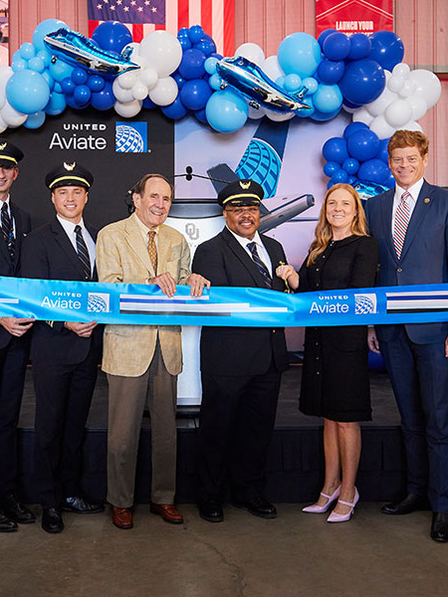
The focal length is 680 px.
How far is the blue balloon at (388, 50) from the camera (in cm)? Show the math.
Opposite edges: (386, 30), (386, 70)
Actual size ≈ 30.3 cm
Size in the image = 70 - 30 = 40 px
Depth = focal length × actual size / size in the image = 680 × 30.3 / 40 = 515.1 cm
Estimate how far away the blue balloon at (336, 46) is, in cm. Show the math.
Opposite edges: (336, 32), (336, 61)
Actual size ≈ 21.8 cm
Size in the image = 61 - 32 = 29 px
Depth = focal length × actual size / size in the image = 680 × 21.8 / 29 = 511.2 cm
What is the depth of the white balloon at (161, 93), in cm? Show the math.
Opposite edges: (163, 77), (163, 106)
Actual size ≈ 23.1 cm
Size in the image = 106 - 77 = 29 px
Depth = focal length × actual size / size in the image = 680 × 23.1 / 29 = 541.7 cm
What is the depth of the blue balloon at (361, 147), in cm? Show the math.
Opposite edges: (363, 128), (363, 161)
Actual size ≈ 25.9 cm
Size in the image = 161 - 128 = 33 px
Depth = focal length × actual size / size in the image = 680 × 25.9 / 33 = 533.7 cm
